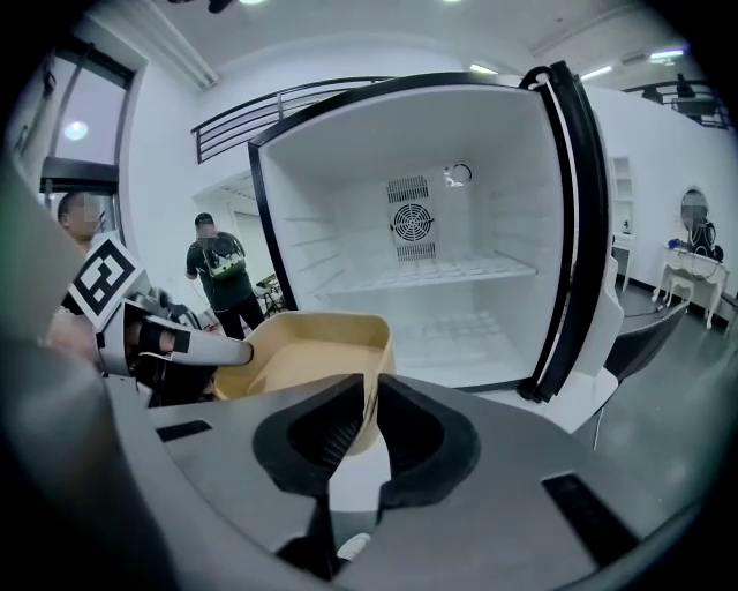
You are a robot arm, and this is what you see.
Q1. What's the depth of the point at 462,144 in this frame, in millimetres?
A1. 247 millimetres.

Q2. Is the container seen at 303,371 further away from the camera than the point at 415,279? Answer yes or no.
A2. No.

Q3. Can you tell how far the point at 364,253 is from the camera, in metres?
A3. 0.419 metres.

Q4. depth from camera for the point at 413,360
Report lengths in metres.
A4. 0.328 metres.

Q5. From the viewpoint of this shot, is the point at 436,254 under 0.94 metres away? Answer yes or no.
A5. Yes.

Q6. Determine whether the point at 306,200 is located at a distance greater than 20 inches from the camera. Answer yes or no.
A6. No.

